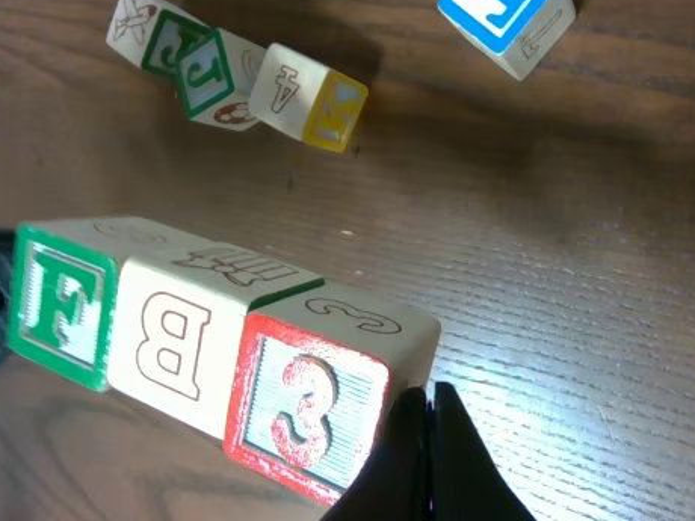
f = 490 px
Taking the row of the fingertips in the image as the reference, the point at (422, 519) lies below it.
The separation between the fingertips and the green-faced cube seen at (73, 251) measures 3.3 in.
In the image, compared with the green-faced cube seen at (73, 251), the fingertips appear lower.
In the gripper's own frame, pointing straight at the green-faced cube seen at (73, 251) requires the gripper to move up.
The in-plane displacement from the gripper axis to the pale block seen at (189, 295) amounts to 1.8 in to the left and 0.8 in up.
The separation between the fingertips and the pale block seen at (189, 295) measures 2.0 in.
